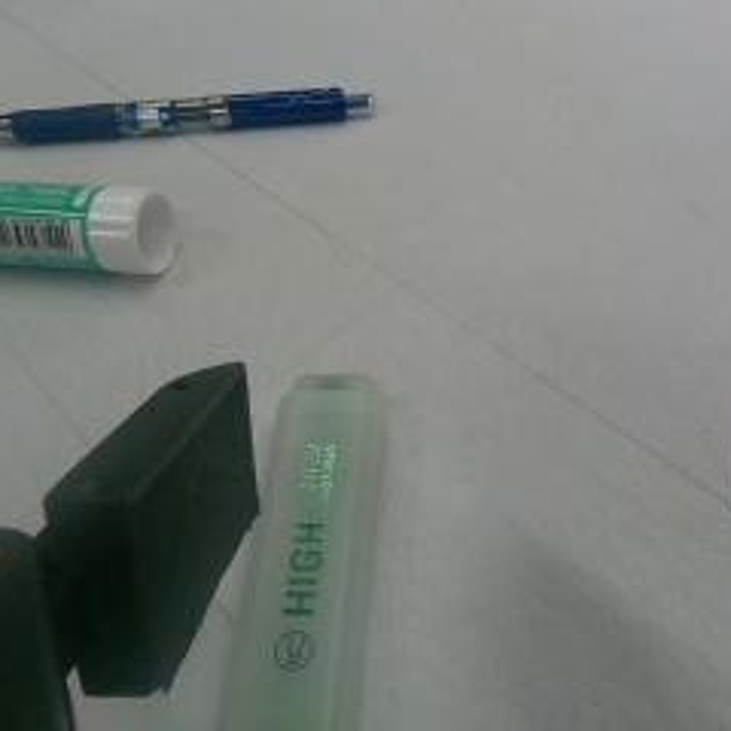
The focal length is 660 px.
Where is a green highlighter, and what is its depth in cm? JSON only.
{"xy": [293, 686], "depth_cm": 11.5}
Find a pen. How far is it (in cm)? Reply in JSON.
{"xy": [306, 105], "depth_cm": 24.2}
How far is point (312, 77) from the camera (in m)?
0.268
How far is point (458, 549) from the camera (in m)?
0.144
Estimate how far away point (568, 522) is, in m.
0.147
